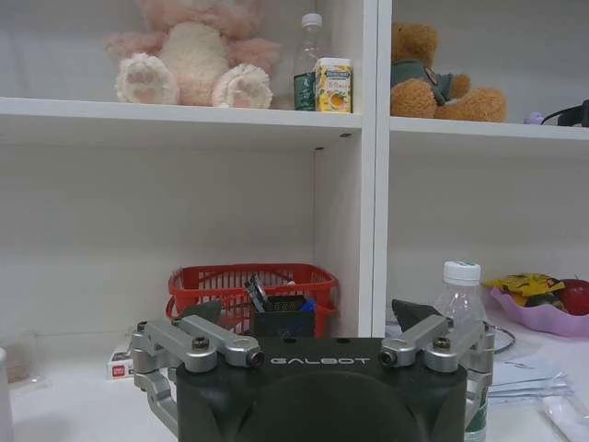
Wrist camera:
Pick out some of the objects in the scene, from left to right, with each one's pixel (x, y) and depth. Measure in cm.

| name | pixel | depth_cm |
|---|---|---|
| small white red box | [121, 364] | 47.7 |
| red plastic basket | [190, 286] | 63.4 |
| pink plush toy | [197, 52] | 50.7 |
| black pen holder | [282, 318] | 41.5 |
| clear plastic bottle | [311, 49] | 56.1 |
| brown teddy bear | [418, 91] | 48.2 |
| clear plastic bottle | [460, 300] | 33.8 |
| yellow snack packet | [523, 284] | 69.1 |
| purple bowl | [544, 318] | 62.2 |
| clear plastic bag | [567, 414] | 37.6 |
| red apple | [574, 296] | 67.0 |

